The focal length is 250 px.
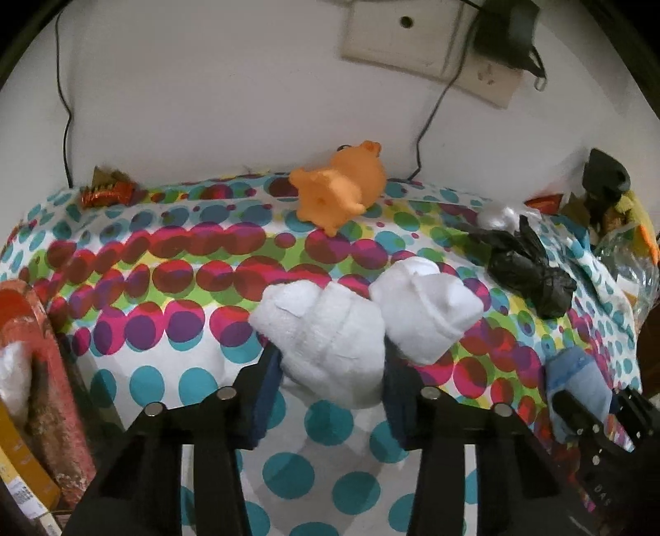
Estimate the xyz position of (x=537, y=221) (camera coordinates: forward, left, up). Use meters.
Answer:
(0.193, -0.216, 0.061)

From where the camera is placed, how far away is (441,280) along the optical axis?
110 mm

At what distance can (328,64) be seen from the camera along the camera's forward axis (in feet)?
0.465

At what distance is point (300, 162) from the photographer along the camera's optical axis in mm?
216

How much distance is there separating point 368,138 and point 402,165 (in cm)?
4.8

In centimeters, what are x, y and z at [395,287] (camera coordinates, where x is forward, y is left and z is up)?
(11.8, -3.2, -0.4)

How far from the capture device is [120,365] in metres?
0.105

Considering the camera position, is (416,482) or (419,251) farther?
(419,251)

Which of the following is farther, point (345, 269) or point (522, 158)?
point (522, 158)

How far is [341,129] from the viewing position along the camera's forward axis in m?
0.192

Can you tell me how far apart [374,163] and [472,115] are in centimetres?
12.9

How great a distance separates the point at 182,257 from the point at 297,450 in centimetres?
13.8

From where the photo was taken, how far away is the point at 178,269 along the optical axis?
0.148 metres

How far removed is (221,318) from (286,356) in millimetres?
54

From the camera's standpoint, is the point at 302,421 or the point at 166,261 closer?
the point at 302,421

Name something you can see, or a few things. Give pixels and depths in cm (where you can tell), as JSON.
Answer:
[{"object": "orange rubber toy", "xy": [338, 193], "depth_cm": 15.0}, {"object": "red basket", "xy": [33, 330]}]

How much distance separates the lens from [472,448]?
0.106 meters

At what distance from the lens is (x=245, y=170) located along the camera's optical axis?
8.42 inches
